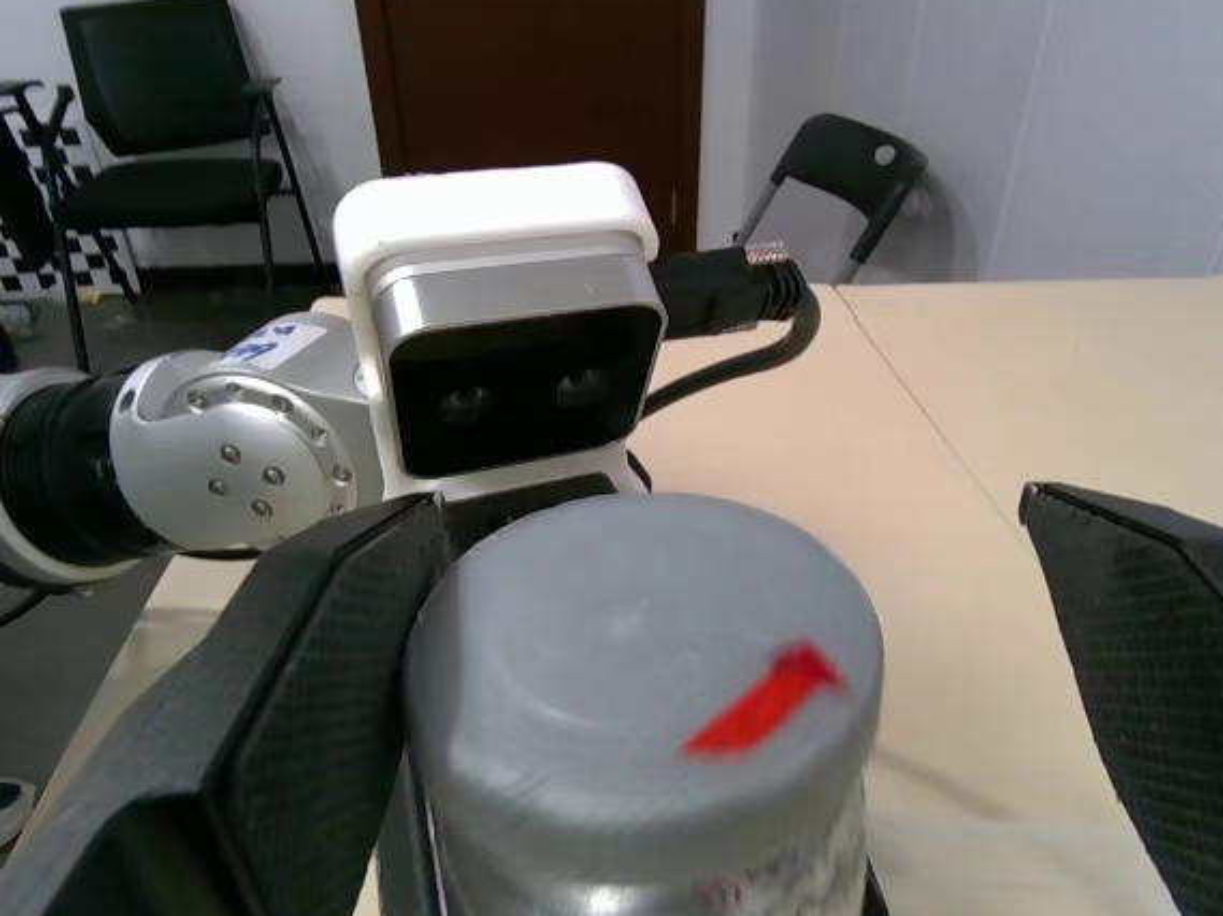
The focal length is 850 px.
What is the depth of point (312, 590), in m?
0.07
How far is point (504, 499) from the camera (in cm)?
15.0
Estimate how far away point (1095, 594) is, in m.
0.09
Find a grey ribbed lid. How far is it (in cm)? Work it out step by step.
Position in the image: (609, 622)
Opposite edges: (409, 688), (880, 688)
Apparent size = 880 - 409 = 471 px
Actual size ≈ 4.4 cm
Distance from the camera = focal length × actual size / apparent size = 850 × 4.4 / 471 = 7.9 cm
